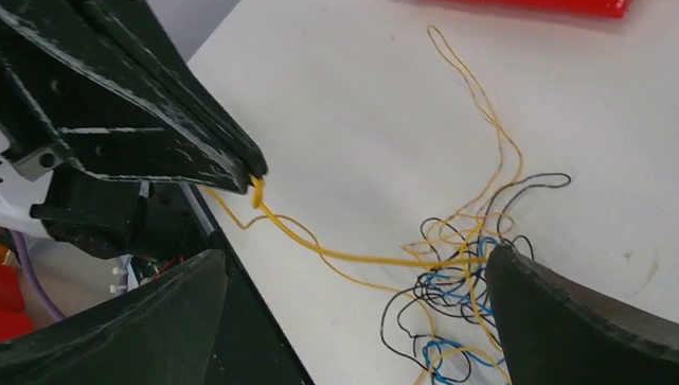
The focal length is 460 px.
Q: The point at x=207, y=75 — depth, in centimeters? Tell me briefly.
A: Roughly 63.9 cm.
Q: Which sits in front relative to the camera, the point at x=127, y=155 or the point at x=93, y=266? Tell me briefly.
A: The point at x=127, y=155, it seems.
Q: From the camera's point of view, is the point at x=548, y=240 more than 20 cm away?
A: Yep.
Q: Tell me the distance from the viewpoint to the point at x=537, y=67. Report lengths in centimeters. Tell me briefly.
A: It's 37.2 cm away.
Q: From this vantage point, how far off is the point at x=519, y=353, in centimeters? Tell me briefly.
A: Its depth is about 11.4 cm.
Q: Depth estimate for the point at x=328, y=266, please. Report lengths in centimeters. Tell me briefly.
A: Roughly 40.8 cm from the viewpoint.
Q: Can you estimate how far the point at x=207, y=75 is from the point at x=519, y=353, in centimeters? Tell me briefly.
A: roughly 60.7 cm
